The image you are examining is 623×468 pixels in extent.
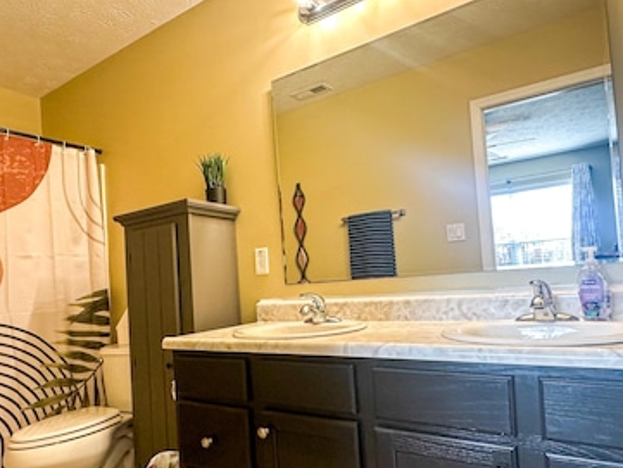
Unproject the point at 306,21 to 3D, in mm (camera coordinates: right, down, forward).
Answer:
(-28, -875, 1923)

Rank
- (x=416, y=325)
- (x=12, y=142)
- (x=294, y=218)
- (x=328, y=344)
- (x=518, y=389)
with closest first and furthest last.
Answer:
(x=518, y=389) < (x=328, y=344) < (x=416, y=325) < (x=294, y=218) < (x=12, y=142)

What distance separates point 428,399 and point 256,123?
1.46m

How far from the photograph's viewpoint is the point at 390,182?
1693 mm

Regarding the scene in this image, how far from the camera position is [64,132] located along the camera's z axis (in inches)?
114

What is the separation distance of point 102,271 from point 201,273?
1035 millimetres

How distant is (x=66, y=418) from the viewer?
1945 millimetres

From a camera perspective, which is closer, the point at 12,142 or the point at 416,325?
the point at 416,325

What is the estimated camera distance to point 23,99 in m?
2.95

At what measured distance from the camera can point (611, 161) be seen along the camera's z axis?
52.7 inches

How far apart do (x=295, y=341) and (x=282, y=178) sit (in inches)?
35.1

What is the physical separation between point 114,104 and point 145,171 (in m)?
0.50

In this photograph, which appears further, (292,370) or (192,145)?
(192,145)

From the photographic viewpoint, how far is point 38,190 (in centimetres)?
233

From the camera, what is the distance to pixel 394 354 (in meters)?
1.10

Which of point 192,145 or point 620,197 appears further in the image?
point 192,145

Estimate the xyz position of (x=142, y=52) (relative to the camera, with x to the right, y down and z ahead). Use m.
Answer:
(-0.94, -0.99, 2.50)

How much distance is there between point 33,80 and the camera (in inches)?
110

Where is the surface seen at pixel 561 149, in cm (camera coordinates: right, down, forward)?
(77, -25, 141)

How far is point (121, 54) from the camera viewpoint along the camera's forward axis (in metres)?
2.59

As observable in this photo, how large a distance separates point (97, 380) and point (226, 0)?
2.08 m

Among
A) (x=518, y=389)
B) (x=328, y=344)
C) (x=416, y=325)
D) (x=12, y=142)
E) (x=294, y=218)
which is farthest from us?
(x=12, y=142)

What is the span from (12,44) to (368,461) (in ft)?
8.97
